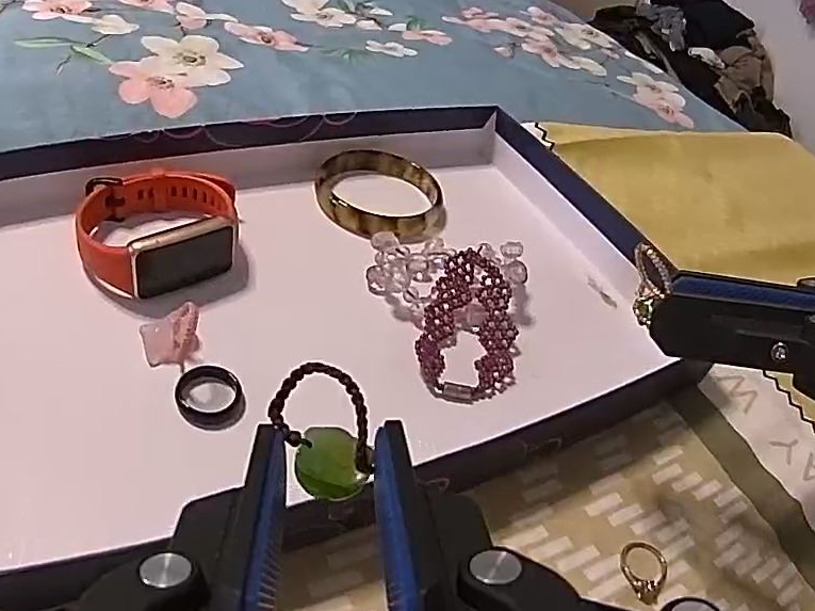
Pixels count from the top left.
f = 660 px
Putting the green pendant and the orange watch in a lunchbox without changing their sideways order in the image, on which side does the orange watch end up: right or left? left
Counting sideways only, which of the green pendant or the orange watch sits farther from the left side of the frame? the green pendant
